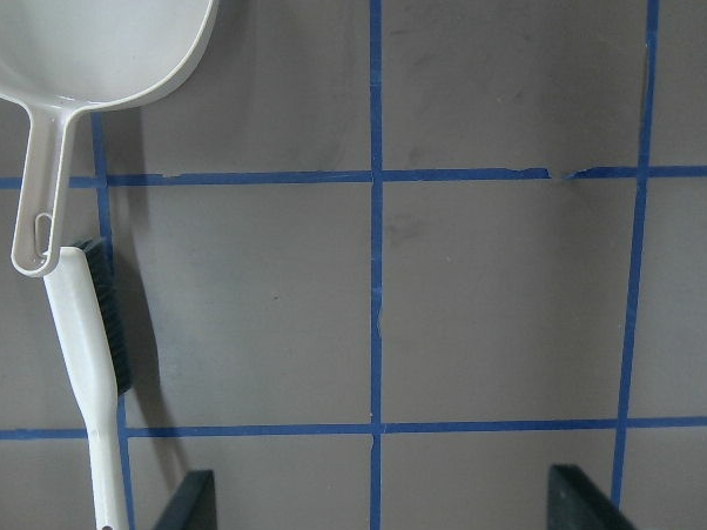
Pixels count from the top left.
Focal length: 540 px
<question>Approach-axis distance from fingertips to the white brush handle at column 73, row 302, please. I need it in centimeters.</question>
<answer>28.7 cm</answer>
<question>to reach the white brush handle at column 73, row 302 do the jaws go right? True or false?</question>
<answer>false</answer>
